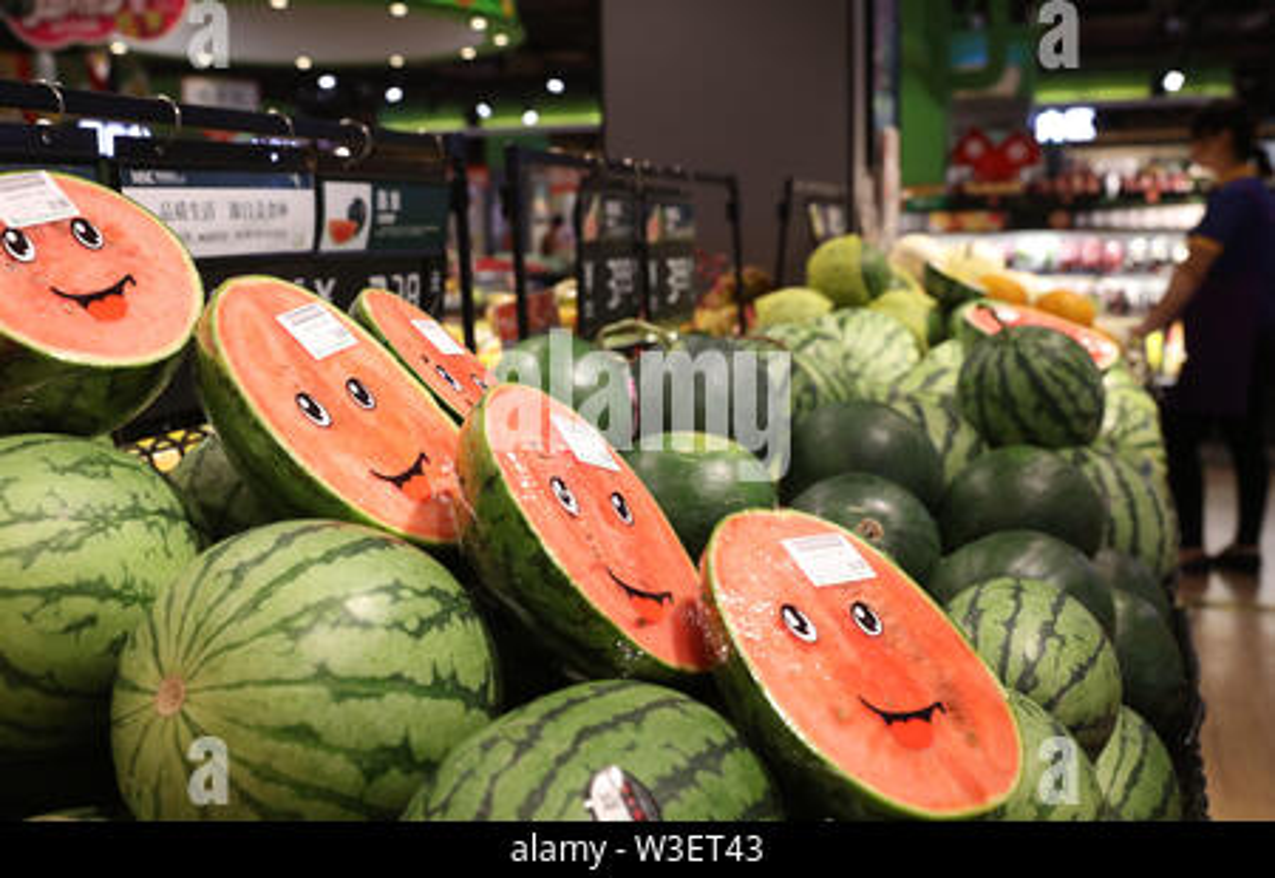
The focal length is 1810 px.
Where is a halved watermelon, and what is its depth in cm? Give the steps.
Pixel: (854, 675)
Endpoints: (715, 533), (987, 811)
Apparent size = √((987 − 715)² + (811 − 533)²) = 389 px
True size ≈ 25.2 cm
Distance from the camera = focal length × true size ÷ apparent size = 1810 × 25.2 ÷ 389 = 117.3 cm
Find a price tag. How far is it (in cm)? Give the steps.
Pixel: (828, 559)
Endpoints: (783, 542), (874, 576)
Apparent size = √((874 − 783)² + (576 − 542)²) = 97 px
True size ≈ 6.8 cm
Distance from the camera = focal length × true size ÷ apparent size = 1810 × 6.8 ÷ 97 = 126.9 cm
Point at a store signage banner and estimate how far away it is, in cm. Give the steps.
Pixel: (228, 208)
Endpoints: (123, 191), (313, 222)
Apparent size = √((313 − 123)² + (222 − 191)²) = 193 px
True size ≈ 17.3 cm
Distance from the camera = focal length × true size ÷ apparent size = 1810 × 17.3 ÷ 193 = 162.2 cm
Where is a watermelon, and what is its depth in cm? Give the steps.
Pixel: (298, 678)
Endpoints: (111, 734), (483, 624)
Apparent size = √((483 − 111)² + (734 − 624)²) = 388 px
True size ≈ 23.6 cm
Distance from the camera = focal length × true size ÷ apparent size = 1810 × 23.6 ÷ 388 = 110.1 cm
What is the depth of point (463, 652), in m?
1.145
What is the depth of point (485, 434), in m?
1.217
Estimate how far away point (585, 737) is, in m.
1.084
